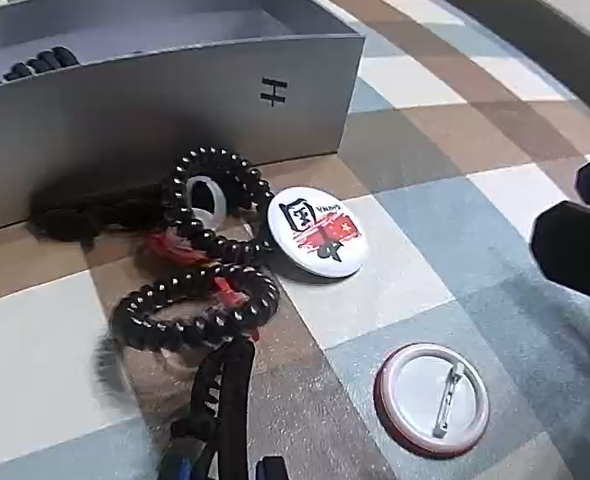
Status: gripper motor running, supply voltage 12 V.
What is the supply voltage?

The supply voltage is 12 V.

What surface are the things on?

A checked tabletop or cloth

what depth is the grey box seen at column 138, row 108 at
(Unit: millimetres) A rough figure will do. Leave out the unit.

185

How much distance lies between the spot seen at column 316, row 232 and the black toothed hair clip seen at column 228, row 436, point to point in millimetres? A rough figure will do. Leave out the unit.

99

whats closer to the camera the black toothed hair clip seen at column 228, row 436 or the spot seen at column 316, row 232

black toothed hair clip

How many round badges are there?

There are two round badges.

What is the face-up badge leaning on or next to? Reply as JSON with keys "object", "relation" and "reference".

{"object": "face-up badge", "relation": "next to", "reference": "black coiled hair tie"}

